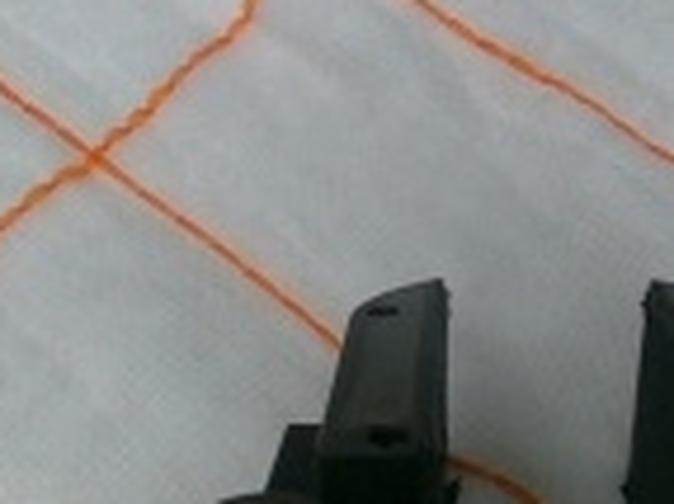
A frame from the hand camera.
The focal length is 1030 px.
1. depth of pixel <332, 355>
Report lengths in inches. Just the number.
4.7
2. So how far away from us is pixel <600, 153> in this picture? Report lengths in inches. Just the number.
5.2
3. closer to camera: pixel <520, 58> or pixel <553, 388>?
pixel <553, 388>
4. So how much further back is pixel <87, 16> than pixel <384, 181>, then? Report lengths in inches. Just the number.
0.8
